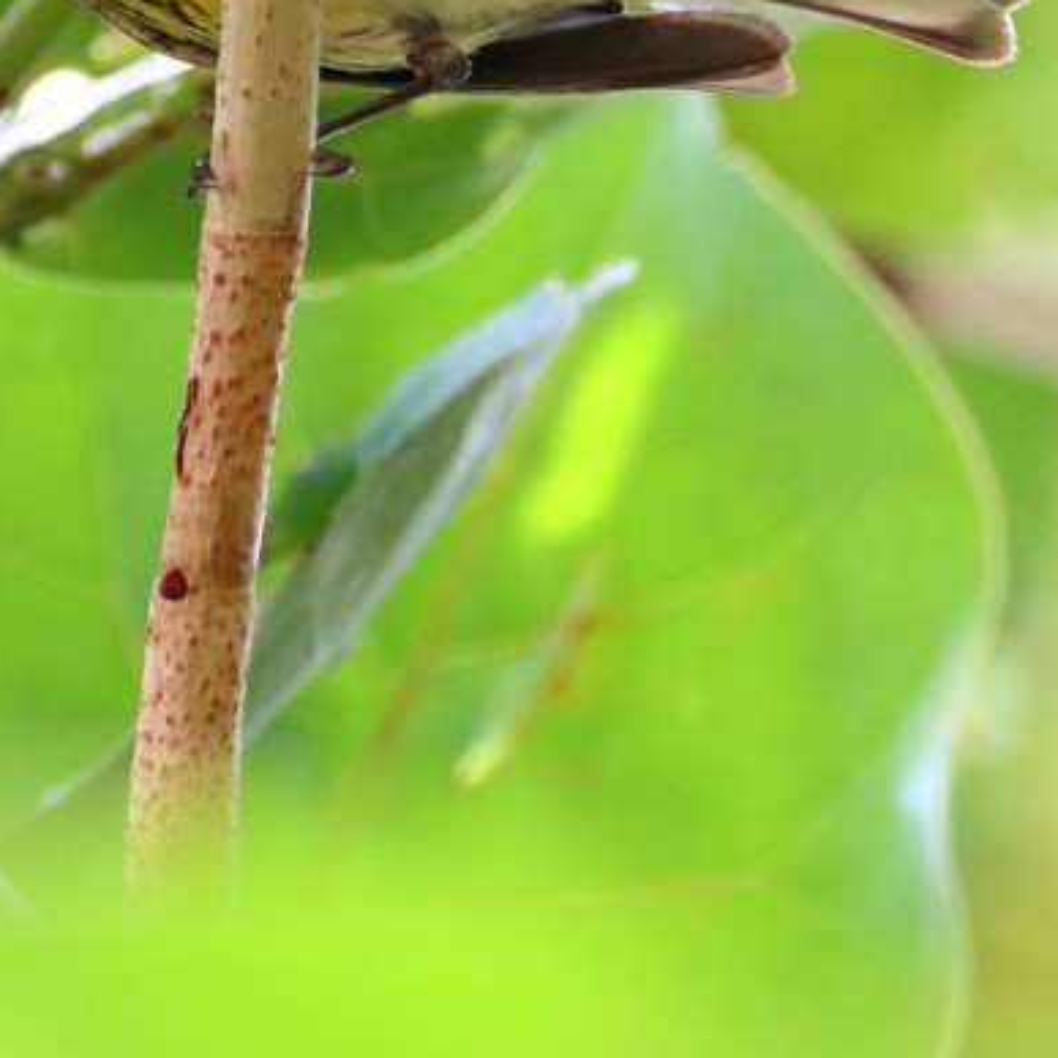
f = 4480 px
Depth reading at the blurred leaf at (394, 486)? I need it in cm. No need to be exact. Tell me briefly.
Roughly 41 centimetres from the viewpoint.
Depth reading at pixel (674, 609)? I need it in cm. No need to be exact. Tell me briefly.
Roughly 48 centimetres from the viewpoint.
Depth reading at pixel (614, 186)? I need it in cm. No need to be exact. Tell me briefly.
Roughly 50 centimetres from the viewpoint.
